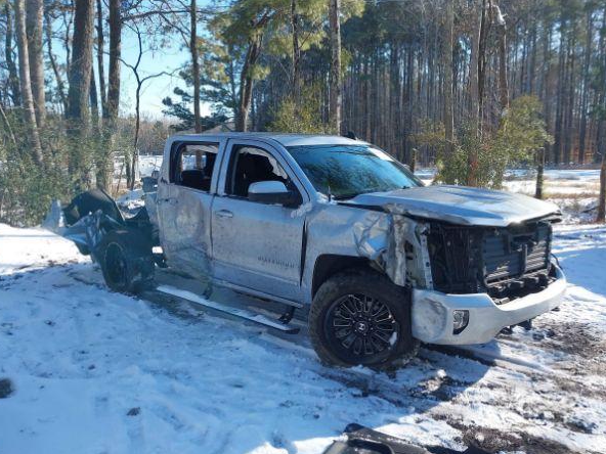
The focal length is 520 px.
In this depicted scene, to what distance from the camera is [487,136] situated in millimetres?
12317

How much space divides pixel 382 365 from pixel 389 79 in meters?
43.7

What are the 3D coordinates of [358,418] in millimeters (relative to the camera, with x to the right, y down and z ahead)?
(386, 1330, 3635)

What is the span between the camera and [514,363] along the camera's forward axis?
464cm

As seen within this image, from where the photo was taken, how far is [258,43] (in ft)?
71.5

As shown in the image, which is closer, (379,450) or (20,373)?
(379,450)

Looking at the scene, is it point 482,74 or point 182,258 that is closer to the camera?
point 182,258

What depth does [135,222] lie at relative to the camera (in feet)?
23.9

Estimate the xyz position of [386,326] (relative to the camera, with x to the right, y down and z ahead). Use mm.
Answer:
(660, 790, 4155)

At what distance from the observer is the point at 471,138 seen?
11639mm

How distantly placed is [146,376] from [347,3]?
16.4 metres

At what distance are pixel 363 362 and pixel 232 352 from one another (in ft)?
4.04

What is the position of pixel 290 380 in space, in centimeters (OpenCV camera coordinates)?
(-10, 123, 417)

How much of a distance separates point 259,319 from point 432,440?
200cm

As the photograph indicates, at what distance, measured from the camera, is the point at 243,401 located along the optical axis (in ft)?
12.5

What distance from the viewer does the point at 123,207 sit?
538 inches

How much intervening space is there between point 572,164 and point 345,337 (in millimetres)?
47101

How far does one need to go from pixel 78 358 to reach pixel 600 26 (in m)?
52.7

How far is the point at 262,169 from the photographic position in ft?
18.6

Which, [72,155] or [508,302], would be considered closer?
[508,302]

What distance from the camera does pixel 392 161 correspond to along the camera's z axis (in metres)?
5.80

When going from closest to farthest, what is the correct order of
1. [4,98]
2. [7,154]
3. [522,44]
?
[7,154], [4,98], [522,44]

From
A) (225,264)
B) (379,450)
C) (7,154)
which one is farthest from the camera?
(7,154)
